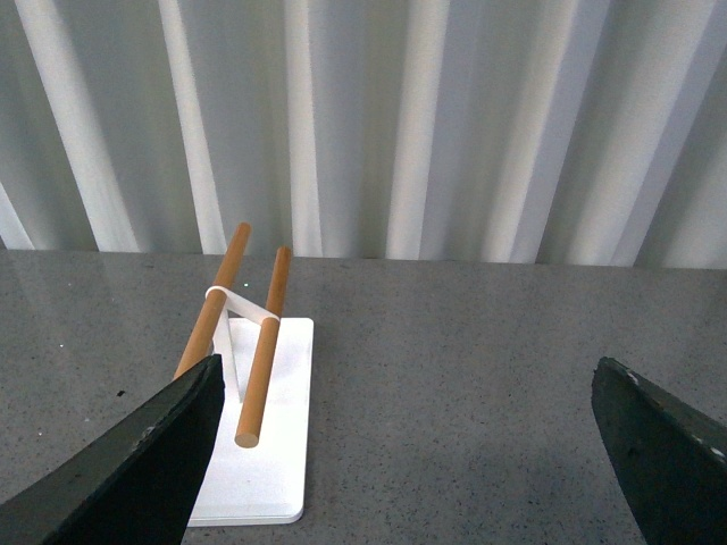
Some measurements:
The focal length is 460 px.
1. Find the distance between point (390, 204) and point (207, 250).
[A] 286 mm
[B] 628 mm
[A] 286 mm
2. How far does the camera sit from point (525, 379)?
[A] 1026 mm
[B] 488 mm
[B] 488 mm
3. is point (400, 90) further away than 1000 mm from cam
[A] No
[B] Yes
[A] No
